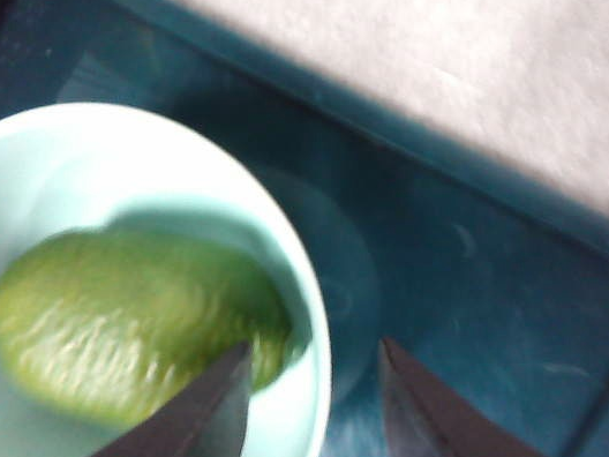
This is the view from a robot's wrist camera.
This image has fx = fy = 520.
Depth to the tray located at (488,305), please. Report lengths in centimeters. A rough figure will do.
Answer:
16
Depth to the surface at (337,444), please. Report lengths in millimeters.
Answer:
171
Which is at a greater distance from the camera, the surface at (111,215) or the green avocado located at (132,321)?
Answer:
surface at (111,215)
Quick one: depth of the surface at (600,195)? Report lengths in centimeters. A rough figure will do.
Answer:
16
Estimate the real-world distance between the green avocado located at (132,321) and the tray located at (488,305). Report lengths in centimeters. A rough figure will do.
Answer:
10
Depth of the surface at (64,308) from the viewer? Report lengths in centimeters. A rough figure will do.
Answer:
13
